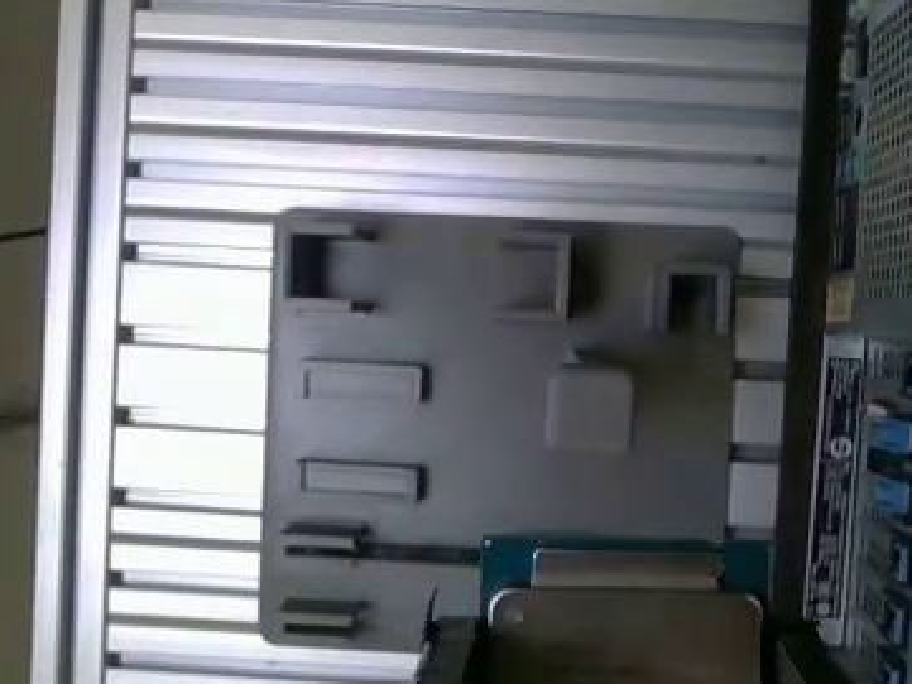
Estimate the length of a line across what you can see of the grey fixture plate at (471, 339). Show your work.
Real size ~ 21.7 cm
Edges: (266, 426), (728, 447)
Apparent size = sqrt((728 - 266)**2 + (447 - 426)**2) = 462 px
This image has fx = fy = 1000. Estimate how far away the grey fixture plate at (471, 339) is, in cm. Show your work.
Distance from the camera = focal length * real size / apparent size = 1000 * 21.7 / 462 = 47.0 cm
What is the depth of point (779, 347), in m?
0.470
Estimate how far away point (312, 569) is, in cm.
46.9
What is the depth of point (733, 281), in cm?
46.7
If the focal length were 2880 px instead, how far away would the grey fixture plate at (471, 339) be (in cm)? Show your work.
Distance from the camera = focal length * real size / apparent size = 2880 * 21.7 / 462 = 135.3 cm
